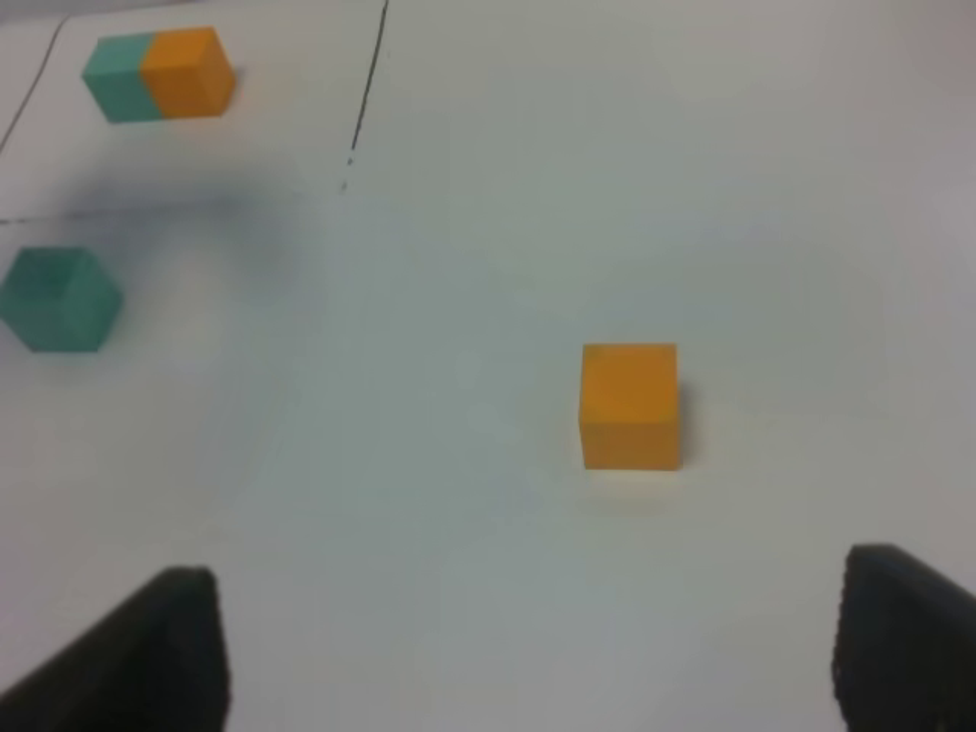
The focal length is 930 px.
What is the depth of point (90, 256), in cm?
48.8
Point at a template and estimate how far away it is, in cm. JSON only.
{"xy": [160, 73], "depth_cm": 58.3}
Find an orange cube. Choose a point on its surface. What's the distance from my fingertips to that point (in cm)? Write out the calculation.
Where the fingertips would meet: pixel (510, 598), depth ~ 12.0 cm
Orange cube: pixel (629, 403), depth ~ 37.8 cm
Ahead = object depth - fingertip depth = 37.8 - 12.0 = 25.8 cm
Right of the fingertips ~ 5.4 cm
Down from the fingertips ~ -1.5 cm
Distance = sqrt(ahead**2 + right**2 + down**2) = sqrt(25.8**2 + 5.4**2 + (-1.5)**2) = 26.4 cm
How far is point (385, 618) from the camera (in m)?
0.37
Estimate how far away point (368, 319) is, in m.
0.47
